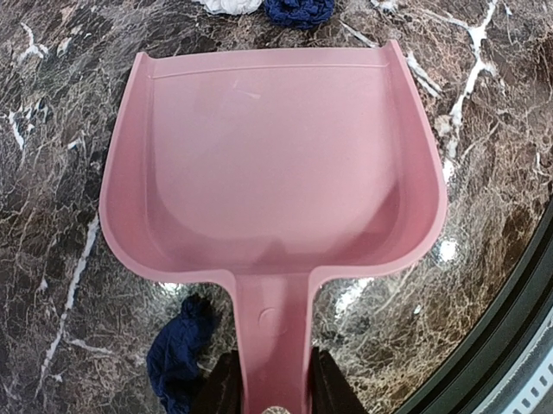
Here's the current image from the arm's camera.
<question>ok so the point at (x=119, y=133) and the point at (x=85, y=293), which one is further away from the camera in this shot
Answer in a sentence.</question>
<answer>That would be the point at (x=85, y=293).</answer>
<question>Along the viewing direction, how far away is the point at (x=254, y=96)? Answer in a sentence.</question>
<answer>The point at (x=254, y=96) sits about 5.7 in away.</answer>
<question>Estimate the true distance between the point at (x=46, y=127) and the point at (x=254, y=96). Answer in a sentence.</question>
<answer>I'd say 5.6 in.</answer>
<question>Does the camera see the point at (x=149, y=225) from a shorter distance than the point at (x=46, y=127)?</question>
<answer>yes</answer>
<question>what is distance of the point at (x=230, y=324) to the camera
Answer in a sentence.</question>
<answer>It's roughly 5.8 in from the lens.</answer>
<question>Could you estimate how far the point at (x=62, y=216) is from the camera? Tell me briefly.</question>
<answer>About 6.0 in from the camera.</answer>
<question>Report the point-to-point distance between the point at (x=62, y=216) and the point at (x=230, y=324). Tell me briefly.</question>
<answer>Around 4.8 in.</answer>
